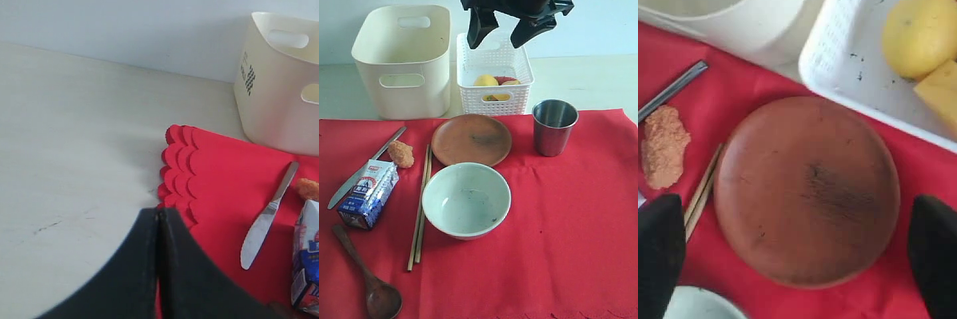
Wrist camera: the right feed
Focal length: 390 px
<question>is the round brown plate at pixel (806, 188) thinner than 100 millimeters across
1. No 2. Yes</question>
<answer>1</answer>
